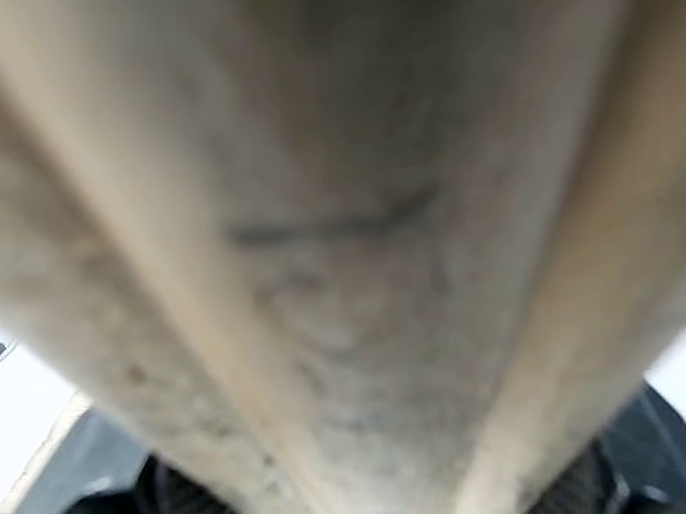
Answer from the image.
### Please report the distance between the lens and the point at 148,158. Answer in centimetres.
3.8 centimetres

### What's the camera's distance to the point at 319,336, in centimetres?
4.5 centimetres

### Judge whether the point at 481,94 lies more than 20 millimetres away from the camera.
yes

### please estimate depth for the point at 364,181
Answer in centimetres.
3.6 centimetres

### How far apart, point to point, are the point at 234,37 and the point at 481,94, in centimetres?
1.7 centimetres

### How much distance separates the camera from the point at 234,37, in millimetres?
32 millimetres

